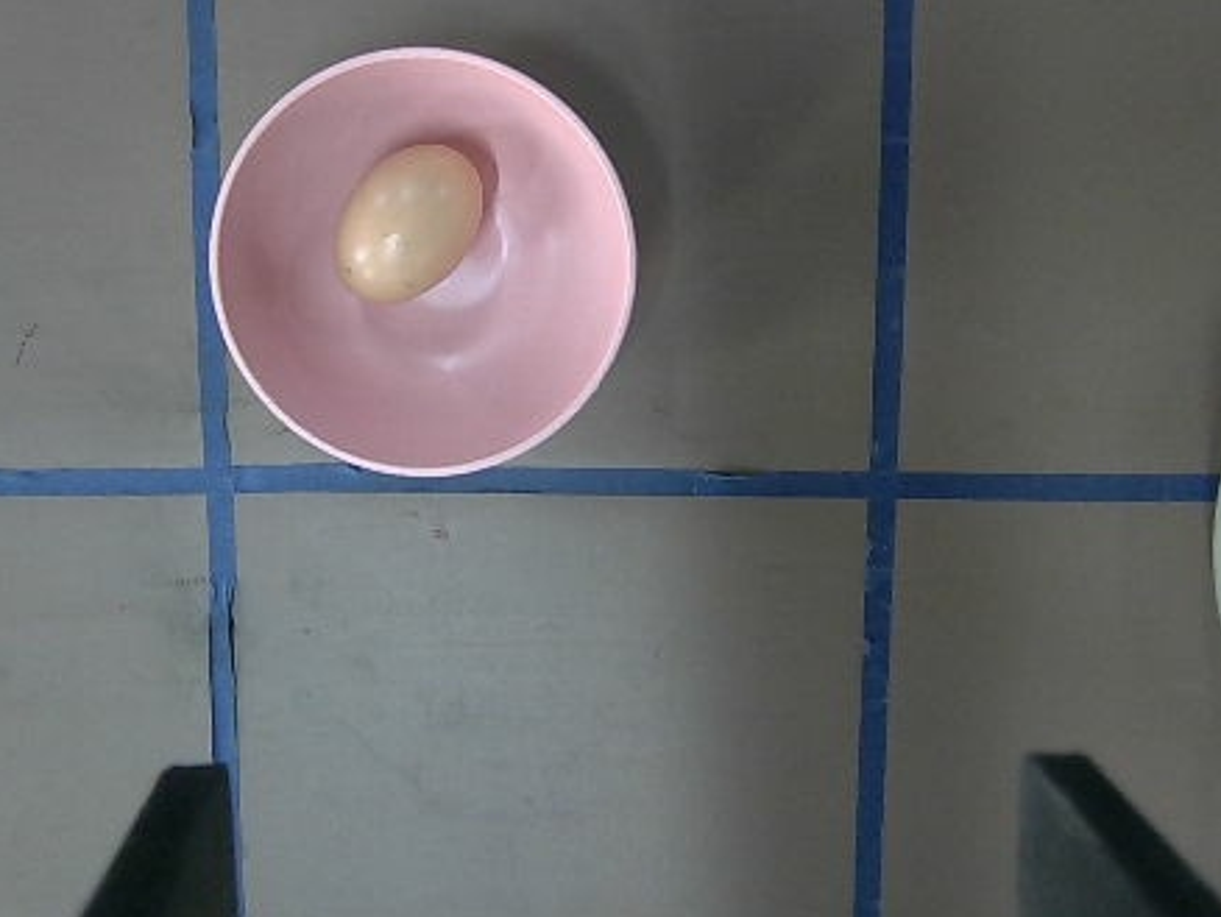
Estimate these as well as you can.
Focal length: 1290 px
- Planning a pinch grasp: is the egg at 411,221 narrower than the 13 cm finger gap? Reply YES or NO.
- YES
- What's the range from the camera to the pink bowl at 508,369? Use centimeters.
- 44.3 cm.
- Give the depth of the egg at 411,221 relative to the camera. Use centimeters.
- 42.4 cm.
